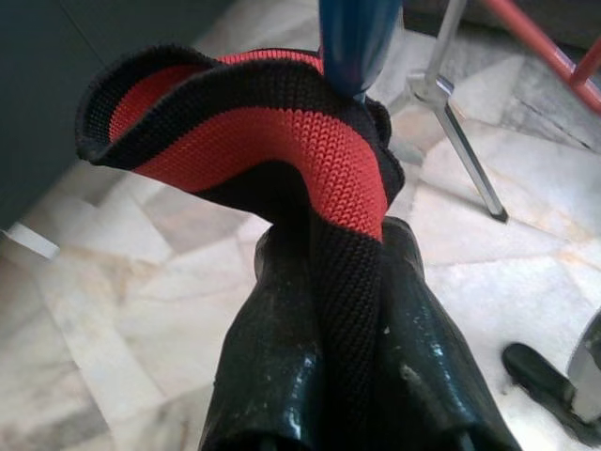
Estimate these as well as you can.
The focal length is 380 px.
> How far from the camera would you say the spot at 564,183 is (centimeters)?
The spot at 564,183 sits 81.8 centimeters from the camera.
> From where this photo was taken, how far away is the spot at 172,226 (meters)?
The spot at 172,226 lies at roughly 0.929 meters from the camera.
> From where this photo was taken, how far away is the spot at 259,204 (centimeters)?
The spot at 259,204 lies at roughly 8.2 centimeters from the camera.
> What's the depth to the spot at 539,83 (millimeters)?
The distance between the lens and the spot at 539,83 is 953 millimeters.
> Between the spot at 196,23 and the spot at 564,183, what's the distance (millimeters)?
The direct distance between the spot at 196,23 and the spot at 564,183 works out to 908 millimeters.
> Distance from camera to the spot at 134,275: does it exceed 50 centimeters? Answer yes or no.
yes
